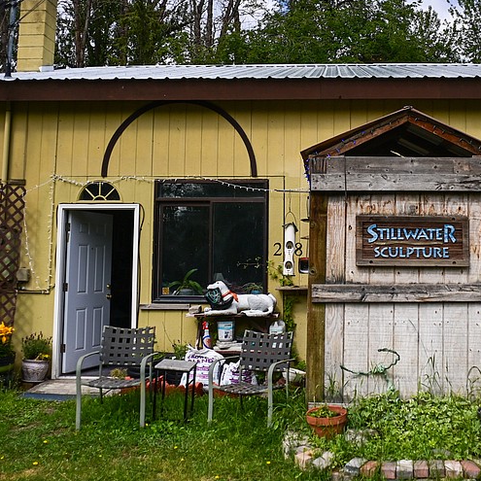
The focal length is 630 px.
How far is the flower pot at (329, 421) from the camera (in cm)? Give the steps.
Opposite edges: (305, 420), (347, 420)
True span ≈ 29.3 cm
Span in pixels = 347 - 305 = 42 px
Distance = focal length · true span / span in pixels = 630 · 29.3 / 42 = 439.5 cm
